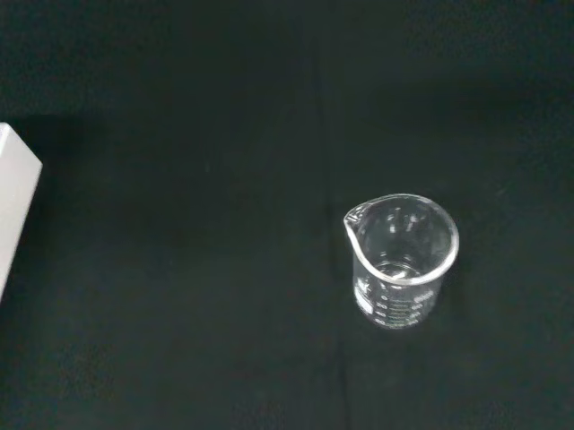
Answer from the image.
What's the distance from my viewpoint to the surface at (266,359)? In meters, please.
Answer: 0.335 meters
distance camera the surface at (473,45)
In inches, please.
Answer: 18.0 inches
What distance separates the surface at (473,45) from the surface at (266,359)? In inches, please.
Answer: 12.1 inches
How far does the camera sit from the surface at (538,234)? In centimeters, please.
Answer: 36.3 centimeters
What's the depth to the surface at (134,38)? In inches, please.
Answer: 19.6 inches
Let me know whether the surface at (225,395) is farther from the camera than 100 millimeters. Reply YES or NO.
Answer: YES
